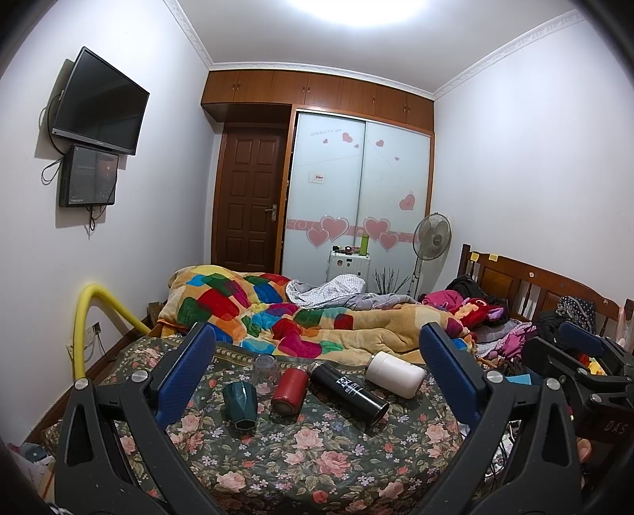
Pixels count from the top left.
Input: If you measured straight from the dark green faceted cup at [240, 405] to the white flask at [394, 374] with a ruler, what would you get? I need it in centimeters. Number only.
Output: 34
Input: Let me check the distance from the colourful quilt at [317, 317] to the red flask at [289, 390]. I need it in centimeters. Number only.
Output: 61
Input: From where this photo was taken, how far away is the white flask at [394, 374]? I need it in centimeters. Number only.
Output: 49
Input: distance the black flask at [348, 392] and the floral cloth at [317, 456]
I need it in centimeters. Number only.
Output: 15
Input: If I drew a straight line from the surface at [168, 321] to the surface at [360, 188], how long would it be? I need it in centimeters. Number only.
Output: 207
